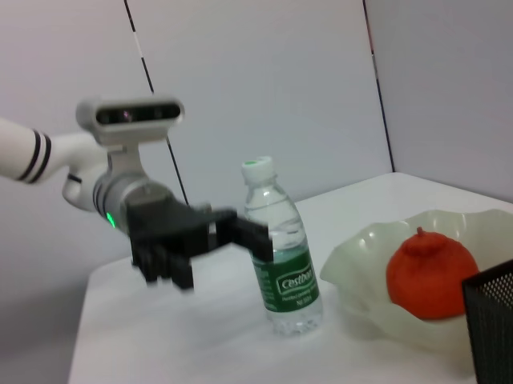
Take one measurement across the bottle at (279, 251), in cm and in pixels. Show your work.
Physical span ~ 17.9 cm
Endpoints: (258, 158), (299, 333)
Span in the image = sqrt((299 - 258)**2 + (333 - 158)**2) = 180 px
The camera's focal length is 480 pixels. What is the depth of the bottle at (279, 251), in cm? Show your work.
Distance from the camera = focal length * physical span / span in the image = 480 * 17.9 / 180 = 47.7 cm
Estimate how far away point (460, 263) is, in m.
0.450
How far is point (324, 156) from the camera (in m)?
0.919
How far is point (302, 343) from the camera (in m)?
0.472
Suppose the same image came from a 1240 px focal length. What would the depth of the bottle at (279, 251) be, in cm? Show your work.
Distance from the camera = focal length * physical span / span in the image = 1240 * 17.9 / 180 = 123.3 cm
